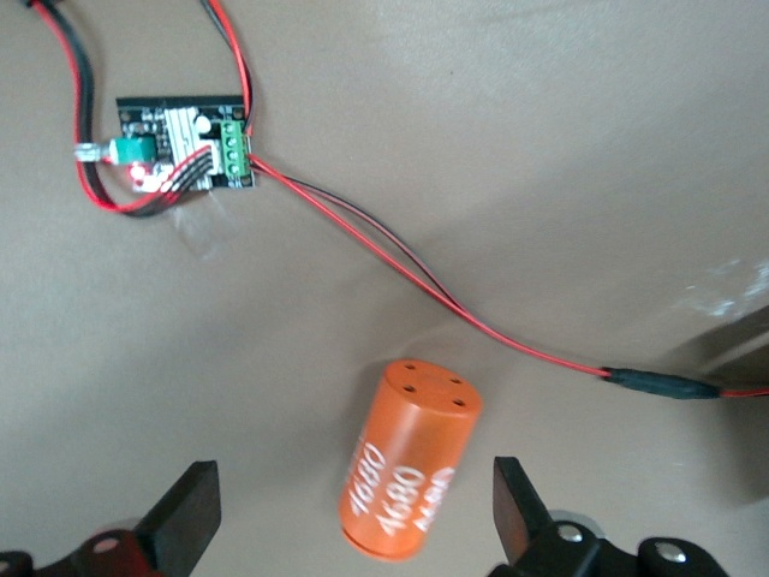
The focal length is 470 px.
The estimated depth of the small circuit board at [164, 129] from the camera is 0.177 m.
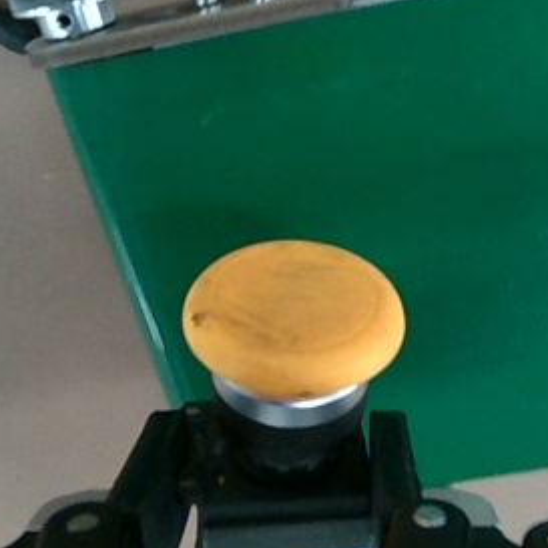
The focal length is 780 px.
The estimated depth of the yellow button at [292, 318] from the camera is 0.135 m.
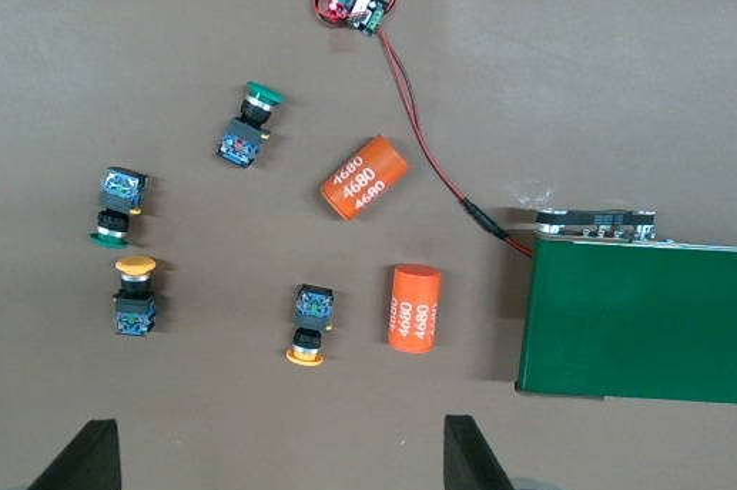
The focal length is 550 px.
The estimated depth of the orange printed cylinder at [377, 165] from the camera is 0.518 m.
